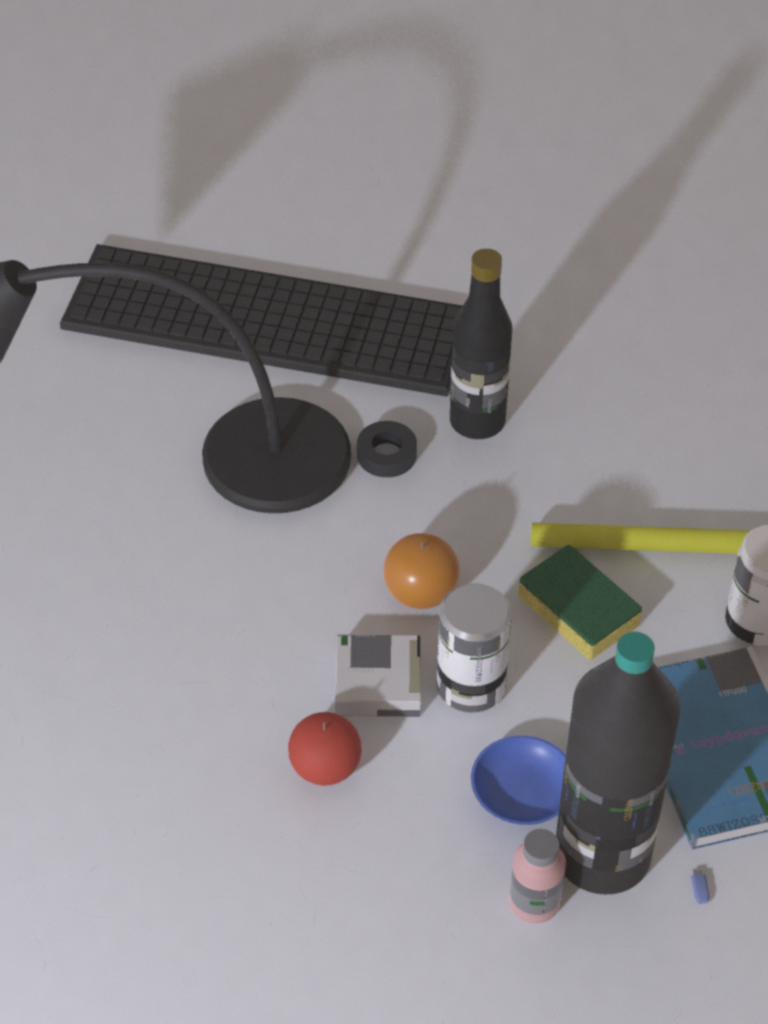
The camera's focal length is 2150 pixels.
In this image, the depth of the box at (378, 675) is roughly 2.0 meters.
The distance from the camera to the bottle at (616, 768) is 1.8 meters.
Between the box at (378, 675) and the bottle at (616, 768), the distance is 0.3 meters.
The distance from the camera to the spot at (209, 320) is 2.4 meters.
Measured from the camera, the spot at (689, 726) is 2.0 meters away.
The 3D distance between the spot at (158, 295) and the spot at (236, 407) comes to 0.2 meters.
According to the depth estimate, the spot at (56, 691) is 2.1 meters from the camera.
